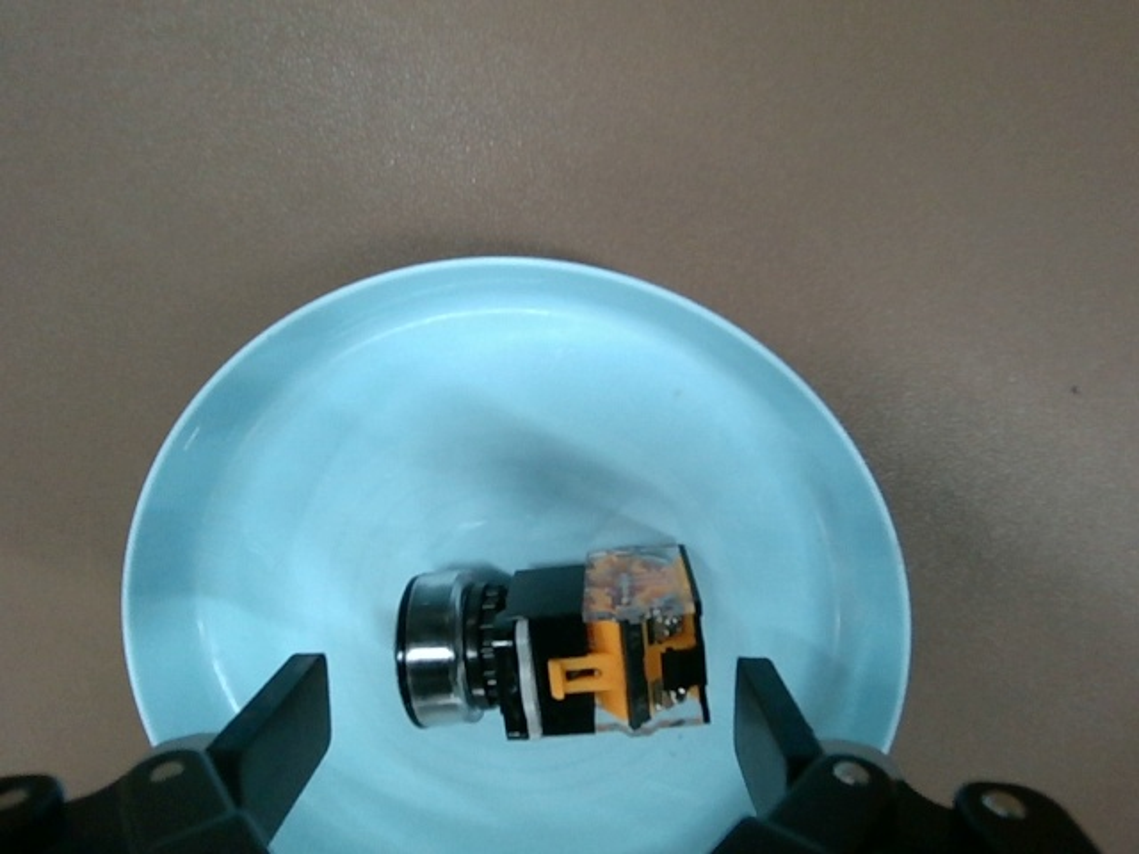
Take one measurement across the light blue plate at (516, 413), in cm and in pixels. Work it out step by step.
True size ≈ 17.9 cm
Edge pixels: (127, 555), (899, 555)
Apparent size = 899 - 127 = 772 px
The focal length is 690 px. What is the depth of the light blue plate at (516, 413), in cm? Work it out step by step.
Depth = focal length × true size / apparent size = 690 × 17.9 / 772 = 16.0 cm
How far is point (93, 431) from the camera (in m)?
0.174
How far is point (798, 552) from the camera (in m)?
0.168
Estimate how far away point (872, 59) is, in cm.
15.0
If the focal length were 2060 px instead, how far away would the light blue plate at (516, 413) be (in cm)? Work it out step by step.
Depth = focal length × true size / apparent size = 2060 × 17.9 / 772 = 47.8 cm
